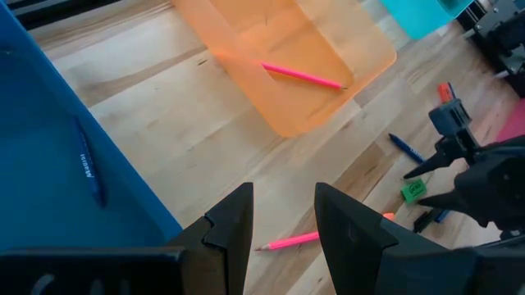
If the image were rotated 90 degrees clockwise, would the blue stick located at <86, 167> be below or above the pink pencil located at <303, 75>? above
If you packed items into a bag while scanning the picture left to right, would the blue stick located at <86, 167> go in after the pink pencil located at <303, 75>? no
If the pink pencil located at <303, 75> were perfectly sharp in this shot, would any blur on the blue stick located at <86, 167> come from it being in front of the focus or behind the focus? in front of the focus
